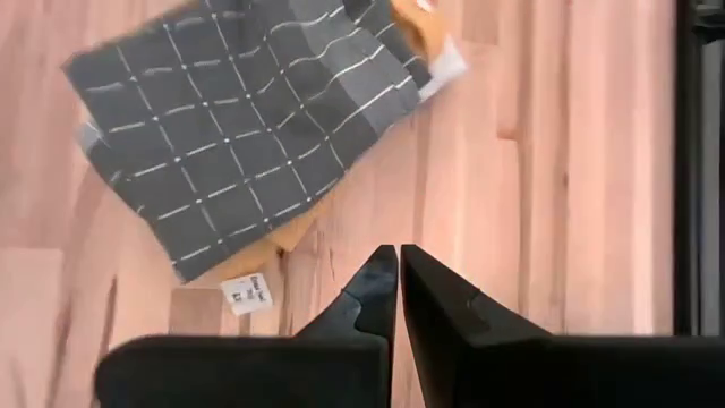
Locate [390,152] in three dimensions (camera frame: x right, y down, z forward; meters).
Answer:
(0.029, -0.050, 0.355)

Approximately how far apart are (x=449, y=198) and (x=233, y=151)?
213mm

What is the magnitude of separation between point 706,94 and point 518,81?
236 mm

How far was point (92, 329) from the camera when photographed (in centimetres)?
30.0

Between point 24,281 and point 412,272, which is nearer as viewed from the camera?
point 412,272

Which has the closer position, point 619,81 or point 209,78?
point 209,78

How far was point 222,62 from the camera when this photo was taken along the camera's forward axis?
260 millimetres

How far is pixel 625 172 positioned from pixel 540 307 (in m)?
0.18

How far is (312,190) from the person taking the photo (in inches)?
10.47

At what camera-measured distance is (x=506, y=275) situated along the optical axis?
37.8 centimetres

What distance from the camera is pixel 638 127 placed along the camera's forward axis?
0.41 meters

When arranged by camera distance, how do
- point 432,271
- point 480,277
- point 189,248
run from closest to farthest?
point 432,271 < point 189,248 < point 480,277

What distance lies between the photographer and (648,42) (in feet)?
1.38

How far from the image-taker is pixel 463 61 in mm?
371

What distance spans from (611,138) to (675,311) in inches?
8.28

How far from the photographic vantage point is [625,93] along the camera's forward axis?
412 millimetres

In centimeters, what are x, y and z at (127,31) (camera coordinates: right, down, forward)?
(-19.9, -14.8, 31.0)

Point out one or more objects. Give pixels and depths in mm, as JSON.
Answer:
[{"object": "grey towel", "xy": [245, 125], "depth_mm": 258}]
